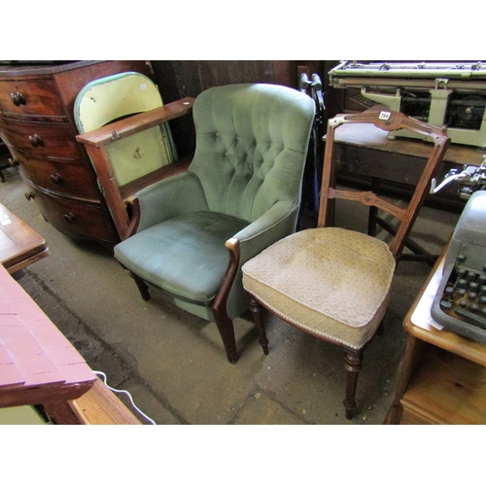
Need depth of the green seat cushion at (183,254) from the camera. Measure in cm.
roughly 156.1 cm

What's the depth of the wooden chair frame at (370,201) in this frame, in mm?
roughly 1457 mm

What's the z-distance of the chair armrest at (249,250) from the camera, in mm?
roughly 1437 mm

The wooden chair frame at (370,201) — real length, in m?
roughly 0.914 m

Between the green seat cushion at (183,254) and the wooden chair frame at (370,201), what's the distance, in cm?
roughly 63.7 cm

